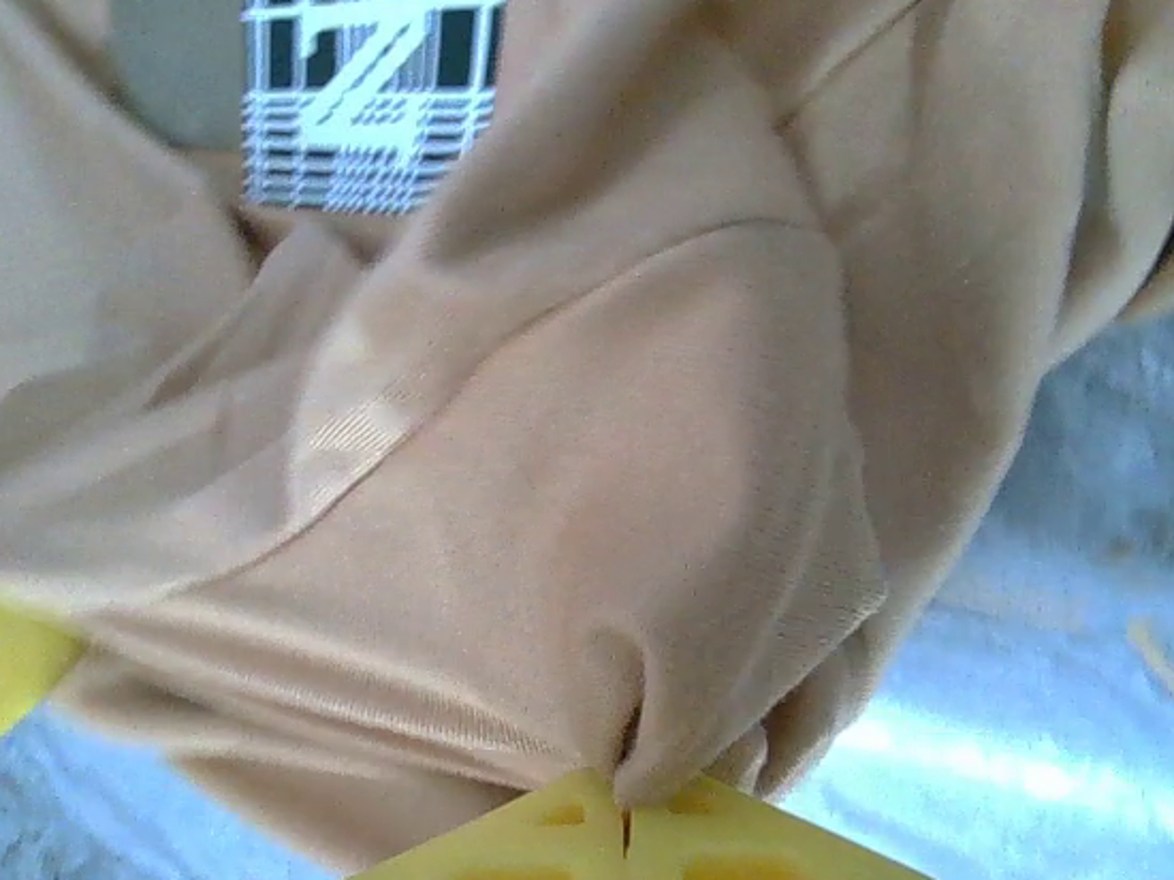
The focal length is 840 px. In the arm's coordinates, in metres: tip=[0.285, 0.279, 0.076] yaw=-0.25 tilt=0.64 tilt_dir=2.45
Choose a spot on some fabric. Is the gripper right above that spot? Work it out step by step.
Fabric: at (594, 462)
Where the gripper would land: (819, 645)
Offset right in the image: about -0.015 m
Offset up in the image: about 0.036 m
Image right, in the arm's axes = (cos(yaw), sin(yaw)) = (cos(-0.25), sin(-0.25)) = (0.969, -0.247)
Image up, in the arm's axes = (-sin(yaw), cos(yaw)) = (0.247, 0.969)
Move = offset right * image right + offset up * image up = -0.015 * (0.969, -0.247) + 0.036 * (0.247, 0.969) = (-0.006, 0.039) m
Goal = tip + move = (0.285, 0.279) + (-0.006, 0.039) = (0.279, 0.318) m
Distance to move = sqrt((-0.006)^2 + 0.039^2) = 0.039 m
Lined up (within 0.02 m)? 0.039 >= 0.02, so no
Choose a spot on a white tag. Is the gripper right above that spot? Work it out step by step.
White tag: at (370, 88)
Where the gripper would land: (819, 645)
Offset right in the image: about -0.094 m
Offset up in the image: about 0.103 m
Image right, in the arm's axes = (cos(yaw), sin(yaw)) = (cos(-0.25), sin(-0.25)) = (0.969, -0.247)
Image up, in the arm's axes = (-sin(yaw), cos(yaw)) = (0.247, 0.969)
Move = offset right * image right + offset up * image up = -0.094 * (0.969, -0.247) + 0.103 * (0.247, 0.969) = (-0.066, 0.123) m
Goal = tip + move = (0.285, 0.279) + (-0.066, 0.123) = (0.219, 0.402) m
Distance to move = sqrt((-0.066)^2 + 0.123^2) = 0.140 m
Lined up (within 0.02 m)? 0.140 >= 0.02, so no
